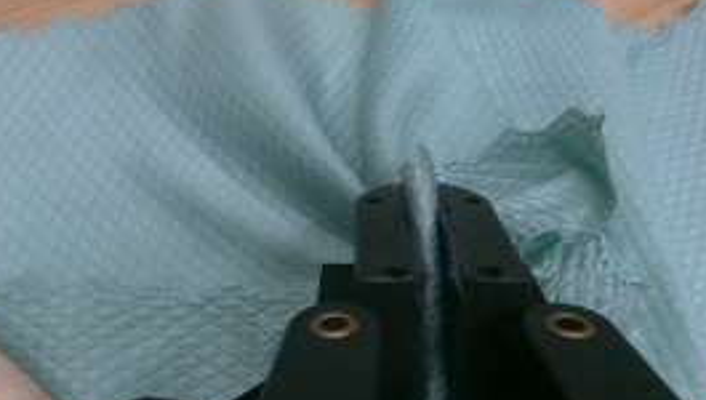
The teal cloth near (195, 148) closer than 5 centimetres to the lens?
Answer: No.
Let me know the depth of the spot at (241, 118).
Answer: Approx. 11.5 centimetres.
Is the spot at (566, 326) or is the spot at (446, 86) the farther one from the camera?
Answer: The spot at (446, 86).
